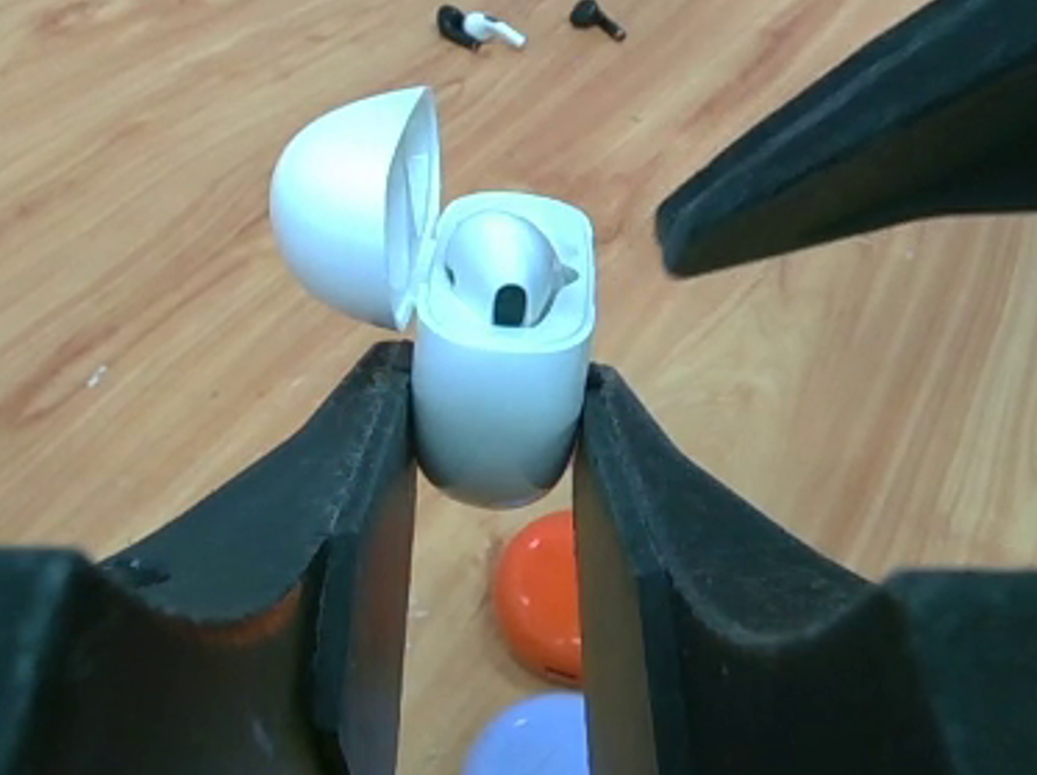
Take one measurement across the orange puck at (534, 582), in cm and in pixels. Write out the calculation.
Actual span ≈ 4.0 cm
Endpoints: (533, 524), (538, 676)
Apparent span = √((538 - 533)² + (676 - 524)²) = 152 px
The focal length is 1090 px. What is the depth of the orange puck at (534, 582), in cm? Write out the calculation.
Depth = focal length × actual span / apparent span = 1090 × 4.0 / 152 = 28.7 cm
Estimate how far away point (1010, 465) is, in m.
0.353
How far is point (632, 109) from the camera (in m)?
0.508
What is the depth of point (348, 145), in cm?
12.3
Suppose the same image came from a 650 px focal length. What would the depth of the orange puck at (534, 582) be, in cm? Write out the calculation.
Depth = focal length × actual span / apparent span = 650 × 4.0 / 152 = 17.1 cm
